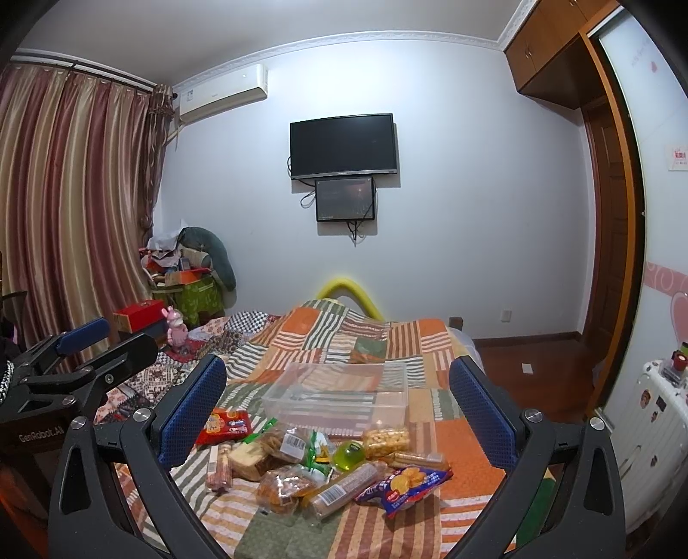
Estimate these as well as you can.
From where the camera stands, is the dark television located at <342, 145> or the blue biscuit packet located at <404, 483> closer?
the blue biscuit packet

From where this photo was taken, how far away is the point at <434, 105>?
4.8 feet

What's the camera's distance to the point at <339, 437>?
1.4 feet

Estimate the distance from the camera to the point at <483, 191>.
5.1 feet

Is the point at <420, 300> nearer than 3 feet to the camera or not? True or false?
false

